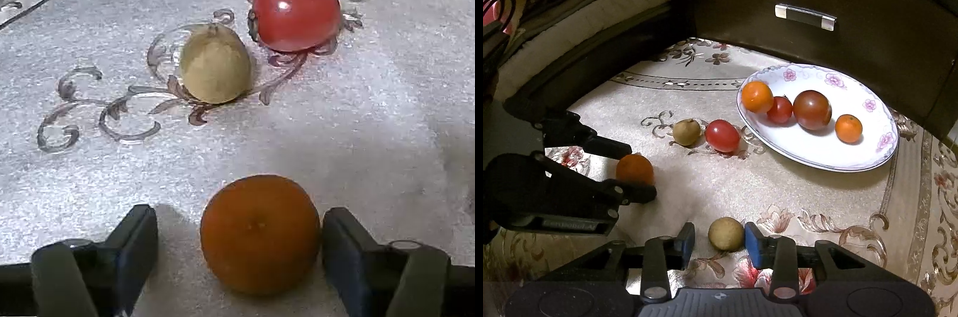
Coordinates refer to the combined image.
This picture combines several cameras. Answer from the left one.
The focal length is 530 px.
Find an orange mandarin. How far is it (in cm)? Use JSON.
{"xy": [261, 234], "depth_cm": 13.6}
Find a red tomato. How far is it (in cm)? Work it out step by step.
Pixel: (297, 13)
Endpoints: (251, 16), (342, 12)
Apparent size = √((342 - 251)² + (16 - 12)²) = 91 px
True size ≈ 3.4 cm
Depth = focal length × true size / apparent size = 530 × 3.4 / 91 = 19.8 cm
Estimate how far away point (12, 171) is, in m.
0.179
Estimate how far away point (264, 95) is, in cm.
19.4
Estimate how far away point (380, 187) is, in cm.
17.0
